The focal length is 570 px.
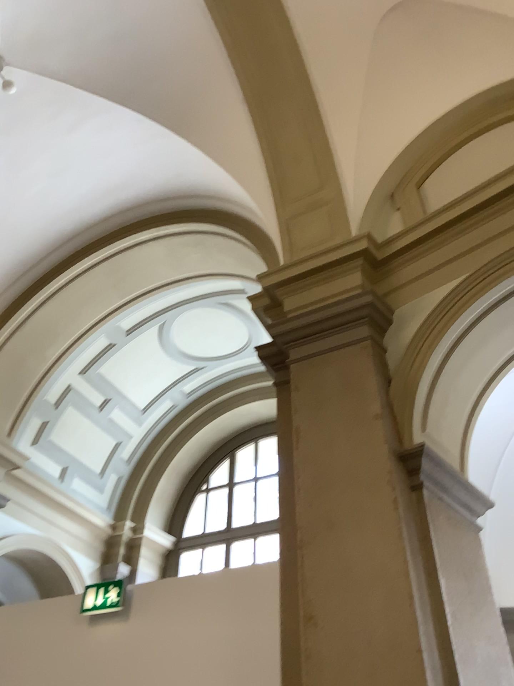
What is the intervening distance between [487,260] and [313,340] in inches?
45.2

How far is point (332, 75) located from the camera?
4375 mm

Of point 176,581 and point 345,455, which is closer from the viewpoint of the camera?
point 345,455

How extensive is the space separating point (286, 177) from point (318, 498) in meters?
2.65

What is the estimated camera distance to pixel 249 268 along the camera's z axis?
4789mm

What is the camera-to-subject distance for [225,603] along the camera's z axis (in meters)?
3.92

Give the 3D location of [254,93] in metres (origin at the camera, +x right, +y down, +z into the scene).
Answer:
(-0.03, -2.00, 4.62)

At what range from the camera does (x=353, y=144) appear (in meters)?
4.39

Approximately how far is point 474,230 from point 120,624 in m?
3.69

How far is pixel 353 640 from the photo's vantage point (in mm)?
2488

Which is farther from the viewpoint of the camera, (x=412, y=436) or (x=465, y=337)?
(x=465, y=337)

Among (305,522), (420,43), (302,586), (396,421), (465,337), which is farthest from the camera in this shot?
(420,43)

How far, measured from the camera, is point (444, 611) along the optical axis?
263cm

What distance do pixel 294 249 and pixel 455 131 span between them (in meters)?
1.44

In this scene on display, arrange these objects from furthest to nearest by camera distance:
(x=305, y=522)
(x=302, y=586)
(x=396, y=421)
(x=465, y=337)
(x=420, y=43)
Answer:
1. (x=420, y=43)
2. (x=465, y=337)
3. (x=396, y=421)
4. (x=305, y=522)
5. (x=302, y=586)

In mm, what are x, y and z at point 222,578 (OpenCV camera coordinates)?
(-253, 1672, 4023)

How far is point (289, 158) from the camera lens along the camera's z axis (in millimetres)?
4551

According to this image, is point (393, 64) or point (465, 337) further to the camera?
point (393, 64)

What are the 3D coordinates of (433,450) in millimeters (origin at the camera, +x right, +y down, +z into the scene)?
(1100, 681, 3574)

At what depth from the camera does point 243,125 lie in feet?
15.4

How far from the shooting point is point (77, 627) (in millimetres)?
4359

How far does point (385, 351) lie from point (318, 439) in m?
0.72

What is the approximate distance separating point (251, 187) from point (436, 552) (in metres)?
3.14
